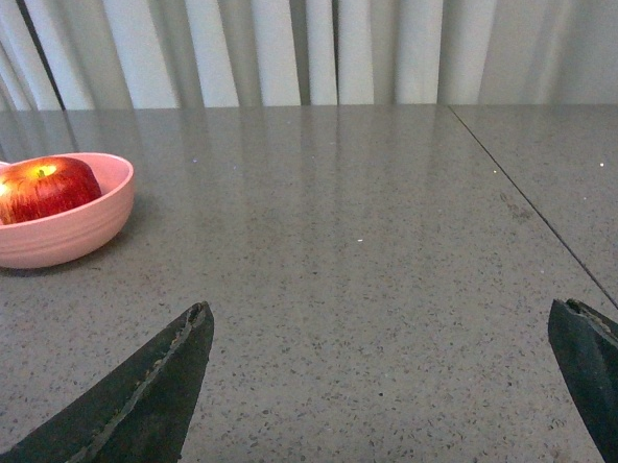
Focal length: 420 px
How far does the bowl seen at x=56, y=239 lie from the point of view of this shot? Answer in millimetres. Roughly is fine.

281 mm.

how much do we shift the wrist sideways to center the fingers on the bowl
Answer in millimetres. Roughly is fine.

From here, 198 mm to the left.

How far are the gripper fingertips from the apple? Answer in millimetres. Roughly is fine.

Distance is 306 mm.

